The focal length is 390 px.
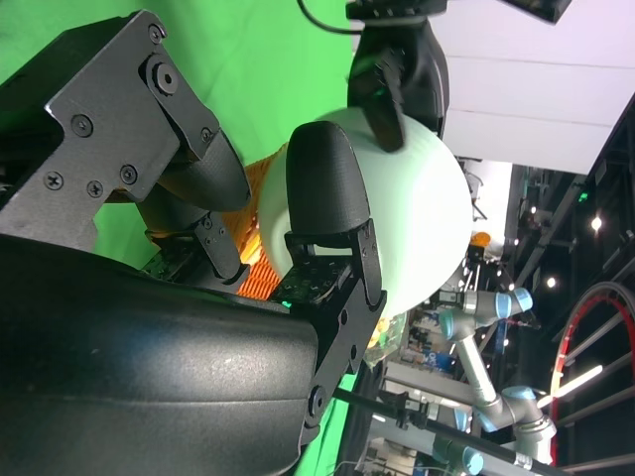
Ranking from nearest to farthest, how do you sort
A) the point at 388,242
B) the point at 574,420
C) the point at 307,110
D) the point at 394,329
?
the point at 388,242 < the point at 307,110 < the point at 394,329 < the point at 574,420

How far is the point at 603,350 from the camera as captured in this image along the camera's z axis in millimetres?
4577

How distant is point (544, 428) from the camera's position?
4.950 feet

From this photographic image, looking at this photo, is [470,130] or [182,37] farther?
[470,130]

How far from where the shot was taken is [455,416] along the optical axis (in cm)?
139.2

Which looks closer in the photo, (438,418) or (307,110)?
(307,110)

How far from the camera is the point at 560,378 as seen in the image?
199.62 inches

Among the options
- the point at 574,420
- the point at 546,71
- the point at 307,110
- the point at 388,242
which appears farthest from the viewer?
the point at 574,420

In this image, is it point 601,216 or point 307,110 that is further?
point 601,216

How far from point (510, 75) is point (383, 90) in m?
2.48

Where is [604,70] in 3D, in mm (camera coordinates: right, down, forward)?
(1587, -937, 2143)

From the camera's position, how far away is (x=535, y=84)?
7.592ft

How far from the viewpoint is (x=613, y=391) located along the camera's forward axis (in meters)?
4.31

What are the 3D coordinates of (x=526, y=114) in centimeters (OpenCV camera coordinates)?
(131.2, -79.2, 246.2)

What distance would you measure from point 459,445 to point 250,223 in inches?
52.83

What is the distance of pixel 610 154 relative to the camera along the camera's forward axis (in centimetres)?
472.9

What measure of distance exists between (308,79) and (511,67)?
2.16 meters

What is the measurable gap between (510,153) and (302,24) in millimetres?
2534

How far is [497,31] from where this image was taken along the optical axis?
216.9 cm

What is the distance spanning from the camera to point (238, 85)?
1.457ft

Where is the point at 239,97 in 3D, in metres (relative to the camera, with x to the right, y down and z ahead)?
(-0.097, -0.164, 0.450)

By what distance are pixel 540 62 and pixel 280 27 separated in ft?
7.48

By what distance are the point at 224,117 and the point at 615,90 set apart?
103.20 inches
